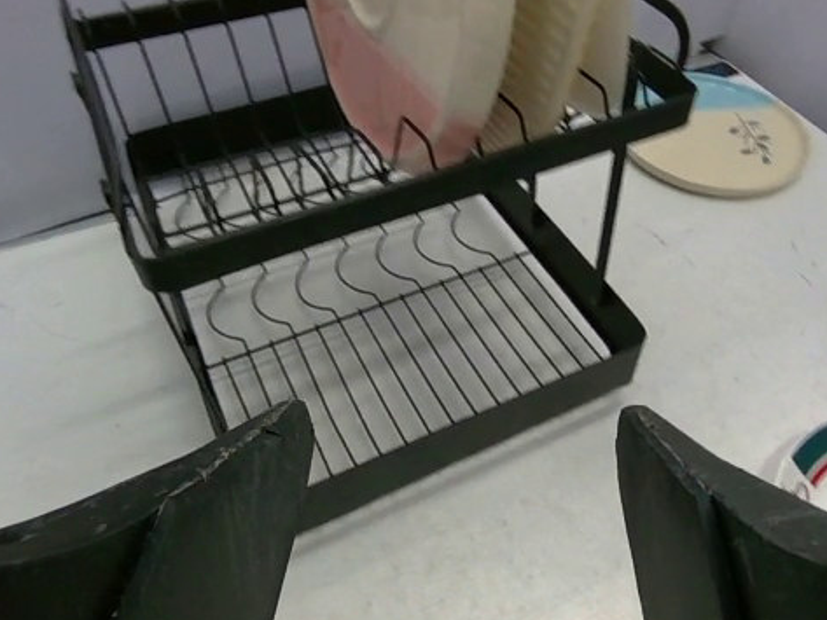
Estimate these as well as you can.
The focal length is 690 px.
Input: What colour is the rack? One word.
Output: Black
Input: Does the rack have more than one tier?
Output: Yes, the rack has an upper and a lower tier.
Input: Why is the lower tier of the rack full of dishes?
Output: The lower tier is actually empty; the dishes are on the upper tier.
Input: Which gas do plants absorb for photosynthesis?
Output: Carbon dioxide
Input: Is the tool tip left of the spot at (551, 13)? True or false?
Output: true
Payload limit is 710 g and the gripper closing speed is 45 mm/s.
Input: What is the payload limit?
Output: The payload limit is 710 g.
